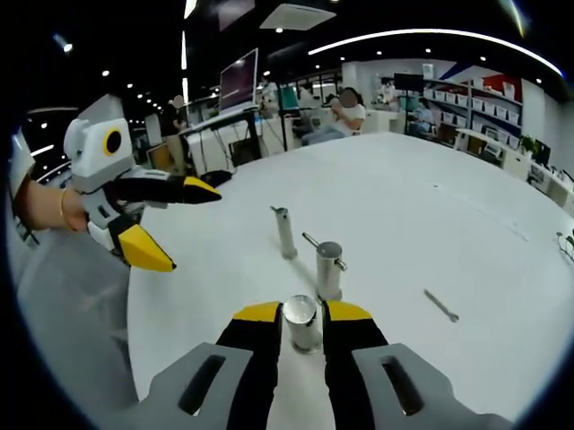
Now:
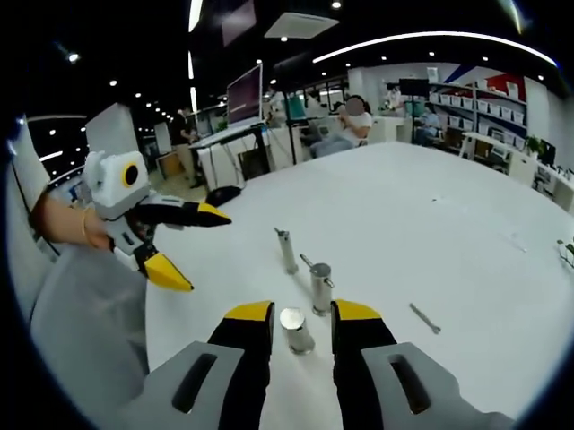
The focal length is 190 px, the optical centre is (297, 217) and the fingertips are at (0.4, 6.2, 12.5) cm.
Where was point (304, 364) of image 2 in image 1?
[309, 364]
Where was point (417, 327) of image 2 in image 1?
[433, 315]
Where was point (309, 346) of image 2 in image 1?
[317, 343]
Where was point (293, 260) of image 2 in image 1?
[292, 243]
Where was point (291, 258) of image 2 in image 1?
[290, 240]
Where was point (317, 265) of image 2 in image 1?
[325, 244]
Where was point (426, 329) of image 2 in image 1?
[443, 317]
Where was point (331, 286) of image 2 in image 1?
[343, 268]
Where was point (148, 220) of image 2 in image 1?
[129, 198]
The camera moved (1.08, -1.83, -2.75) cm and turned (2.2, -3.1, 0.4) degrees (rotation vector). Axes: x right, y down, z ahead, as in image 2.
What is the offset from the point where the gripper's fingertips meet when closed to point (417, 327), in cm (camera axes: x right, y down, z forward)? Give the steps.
In image 1: (433, 315)
Lens distortion: too large to triangulate
Depth by eye ~ 14.6 cm
Right of the camera ~ 12.9 cm
Down from the camera ~ 11.8 cm
Offset = (right, down, depth) - fingertips = (12.9, 11.8, 14.6) - (0.4, 6.2, 12.5) = (12.5, 5.6, 2.1) cm
Would the fingertips close on that exact spot? no
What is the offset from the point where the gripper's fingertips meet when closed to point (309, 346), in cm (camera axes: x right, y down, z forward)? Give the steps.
In image 1: (317, 343)
Lens distortion: large, but it has little effect on this depth
Corrected for the turn = (317, 343) rotated by (-2.2, 3.1, -0.4) degrees = (329, 355)
Parallax in x = 329 - 309 = 20 px
Pixels from centre = 329 - 297 = 32 px
Depth = (focal length * move right - pixels from centre * move ahead) / parallax = (190 * 1.08 - 32 * (-2.75)) / 20 = (205.2 - (-88)) / 20 = 293.2 / 20 = 14.7 cm
Right of the camera ~ 1.2 cm
Down from the camera ~ 12.0 cm
Offset = (right, down, depth) - fingertips = (1.2, 12.0, 14.7) - (0.4, 6.2, 12.5) = (0.8, 5.8, 2.2) cm
Would the fingertips close on that exact spot? no
